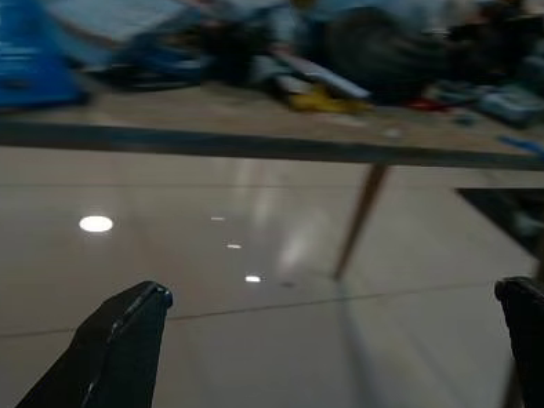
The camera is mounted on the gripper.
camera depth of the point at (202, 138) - 38.8 cm
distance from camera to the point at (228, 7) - 47.3 cm
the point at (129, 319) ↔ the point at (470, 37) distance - 69.6 cm
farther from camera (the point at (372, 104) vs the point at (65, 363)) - The point at (372, 104)
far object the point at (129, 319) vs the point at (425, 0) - The point at (425, 0)
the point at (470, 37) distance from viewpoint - 69.3 cm
